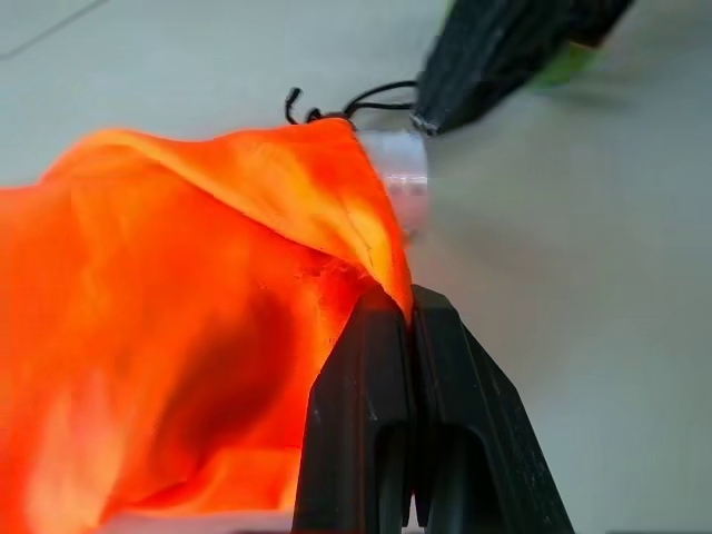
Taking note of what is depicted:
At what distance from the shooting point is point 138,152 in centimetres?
11.8

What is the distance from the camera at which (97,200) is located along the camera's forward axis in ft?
0.369

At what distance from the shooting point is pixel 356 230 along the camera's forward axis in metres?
0.088

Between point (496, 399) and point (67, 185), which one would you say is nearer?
point (496, 399)

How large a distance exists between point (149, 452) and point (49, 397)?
0.026m

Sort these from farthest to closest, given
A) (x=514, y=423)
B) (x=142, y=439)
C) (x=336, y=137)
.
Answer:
(x=336, y=137) → (x=142, y=439) → (x=514, y=423)

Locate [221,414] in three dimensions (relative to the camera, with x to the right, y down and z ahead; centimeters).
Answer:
(-2.9, 3.2, 9.8)

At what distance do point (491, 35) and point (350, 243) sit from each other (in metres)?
0.081

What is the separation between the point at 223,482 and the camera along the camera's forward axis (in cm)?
9.6

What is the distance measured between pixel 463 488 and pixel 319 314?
0.054 meters

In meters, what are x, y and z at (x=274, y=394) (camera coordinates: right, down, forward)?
(-0.019, 0.029, 0.103)

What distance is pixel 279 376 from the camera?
0.339 feet

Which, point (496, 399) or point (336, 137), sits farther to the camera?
point (336, 137)

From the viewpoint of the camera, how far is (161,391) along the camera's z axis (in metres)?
0.091

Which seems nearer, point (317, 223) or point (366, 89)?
point (317, 223)

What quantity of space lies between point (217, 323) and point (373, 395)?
0.051 meters

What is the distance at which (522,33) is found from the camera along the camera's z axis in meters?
0.127

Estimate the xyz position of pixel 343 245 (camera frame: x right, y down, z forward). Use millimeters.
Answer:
(-2, -5, 93)

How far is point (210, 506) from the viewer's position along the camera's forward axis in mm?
94

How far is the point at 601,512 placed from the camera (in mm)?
95

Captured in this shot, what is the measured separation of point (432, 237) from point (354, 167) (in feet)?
0.156

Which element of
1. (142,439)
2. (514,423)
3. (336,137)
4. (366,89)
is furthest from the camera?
(366,89)
